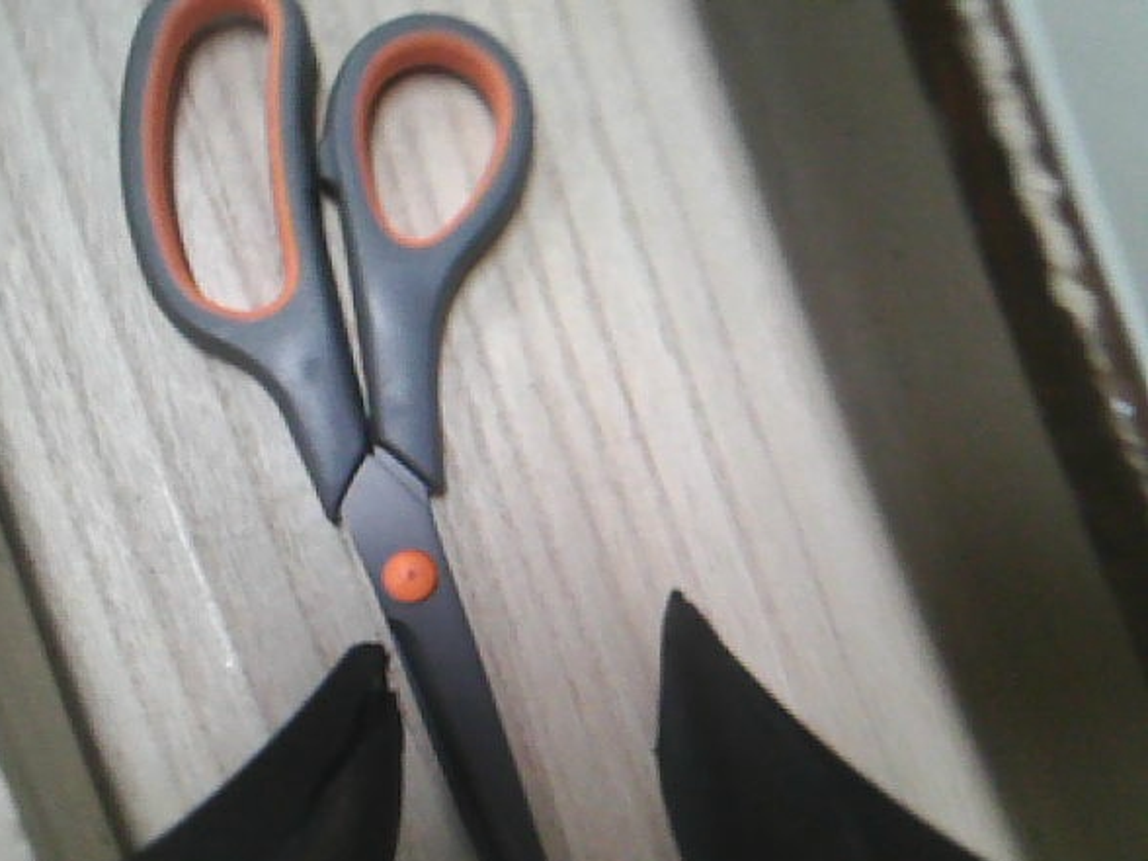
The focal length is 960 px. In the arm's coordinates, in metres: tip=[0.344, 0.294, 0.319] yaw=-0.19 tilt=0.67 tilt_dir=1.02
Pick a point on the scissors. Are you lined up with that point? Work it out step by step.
Scissors: pixel (373, 457)
Going straight down, the gripper lands at: (439, 711)
Error right in the image ≈ -0.014 m
Error up in the image ≈ 0.048 m
Image right, in the arm's axes = (cos(yaw), sin(yaw)) = (cos(-0.19), sin(-0.19)) = (0.982, -0.189)
Image up, in the arm's axes = (-sin(yaw), cos(yaw)) = (0.189, 0.982)
Move = error right × image right + error up × image up = -0.014 × (0.982, -0.189) + 0.048 × (0.189, 0.982) = (-0.005, 0.050) m
Target = tip + move = (0.344, 0.294) + (-0.005, 0.050) = (0.339, 0.344) m
Distance to move = √((-0.005)² + 0.050²) = 0.050 m
Lined up (within 0.02 m)? 0.050 ≥ 0.02, so no
